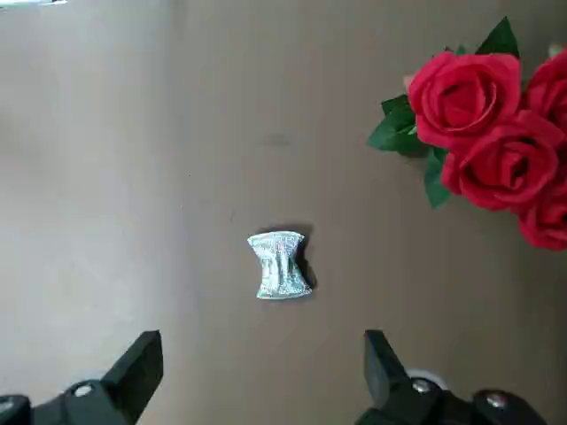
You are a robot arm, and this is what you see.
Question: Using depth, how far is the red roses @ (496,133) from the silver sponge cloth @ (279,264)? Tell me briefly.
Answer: Looks like 41.1 cm.

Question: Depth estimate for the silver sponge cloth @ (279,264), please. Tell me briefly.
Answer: 57.6 cm from the camera.

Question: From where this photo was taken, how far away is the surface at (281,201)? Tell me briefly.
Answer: 58.5 cm, roughly.

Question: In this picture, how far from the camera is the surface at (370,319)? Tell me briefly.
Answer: 60.4 cm or so.

